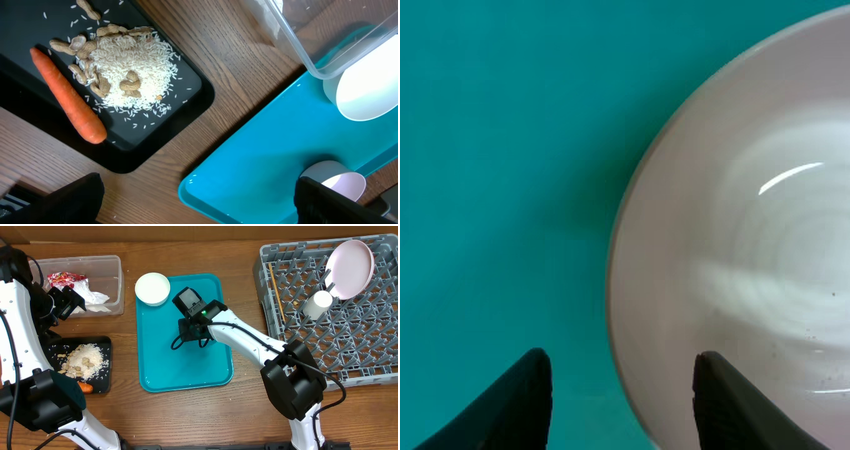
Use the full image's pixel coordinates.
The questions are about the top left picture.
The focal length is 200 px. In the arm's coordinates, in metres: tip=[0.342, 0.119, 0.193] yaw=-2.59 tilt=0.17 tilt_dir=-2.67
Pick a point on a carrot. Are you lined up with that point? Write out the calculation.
Carrot: at (68, 96)
Spot straight below the gripper: (175, 72)
Offset right in the image ≈ -0.132 m
Offset up in the image ≈ -0.022 m
Image right, in the arm's axes = (cos(yaw), sin(yaw)) = (cos(-2.59), sin(-2.59)) = (-0.852, -0.524)
Image up, in the arm's axes = (-sin(yaw), cos(yaw)) = (0.524, -0.852)
Move = offset right × image right + offset up × image up = -0.132 × (-0.852, -0.524) + (-0.022) × (0.524, -0.852) = (0.101, 0.088) m
Goal = tip + move = (0.342, 0.119) + (0.101, 0.088) = (0.443, 0.207) m
Distance to move = √(0.101² + 0.088²) = 0.134 m
Lined up (within 0.02 m)? 0.134 ≥ 0.02, so no
